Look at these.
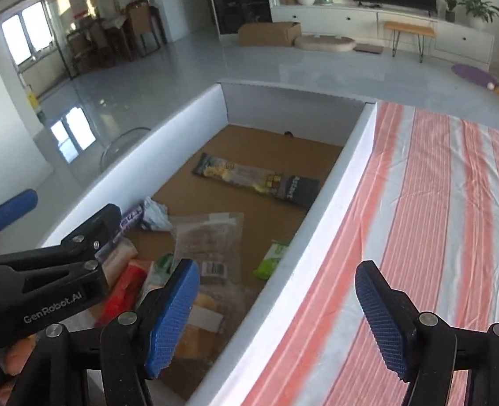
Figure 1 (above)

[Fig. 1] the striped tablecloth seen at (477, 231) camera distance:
30.5 cm.
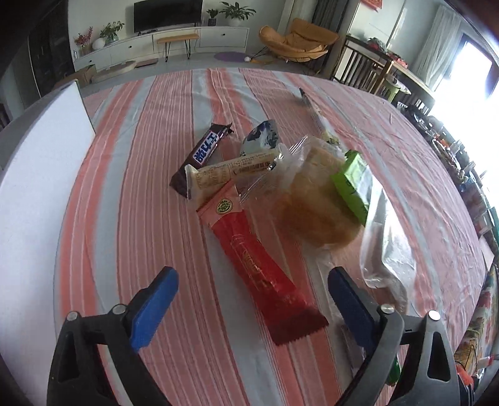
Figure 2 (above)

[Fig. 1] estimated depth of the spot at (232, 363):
17.9 cm.
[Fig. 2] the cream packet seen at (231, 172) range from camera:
16.5 cm.
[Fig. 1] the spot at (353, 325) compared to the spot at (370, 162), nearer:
The spot at (353, 325).
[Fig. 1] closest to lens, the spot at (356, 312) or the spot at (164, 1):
The spot at (356, 312).
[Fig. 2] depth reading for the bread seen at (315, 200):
14.0 cm.
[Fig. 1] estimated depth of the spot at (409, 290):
28.5 cm.
